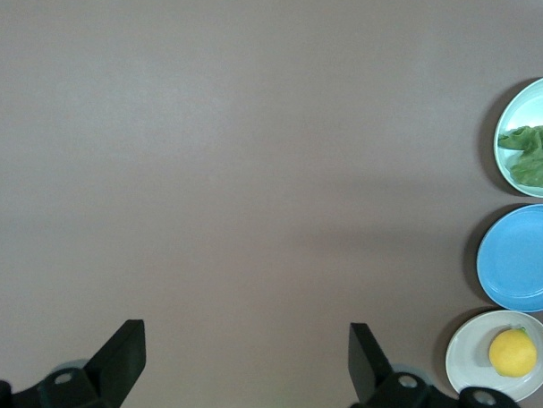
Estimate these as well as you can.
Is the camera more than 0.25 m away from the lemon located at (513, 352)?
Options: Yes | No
Yes
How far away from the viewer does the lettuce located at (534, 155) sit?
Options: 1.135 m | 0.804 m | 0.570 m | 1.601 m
0.570 m
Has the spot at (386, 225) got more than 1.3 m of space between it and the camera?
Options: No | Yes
No
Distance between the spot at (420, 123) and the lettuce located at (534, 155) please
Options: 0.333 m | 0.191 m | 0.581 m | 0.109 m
0.191 m
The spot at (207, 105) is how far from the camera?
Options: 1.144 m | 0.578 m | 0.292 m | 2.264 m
0.578 m
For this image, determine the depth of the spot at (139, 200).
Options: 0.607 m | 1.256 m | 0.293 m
0.607 m
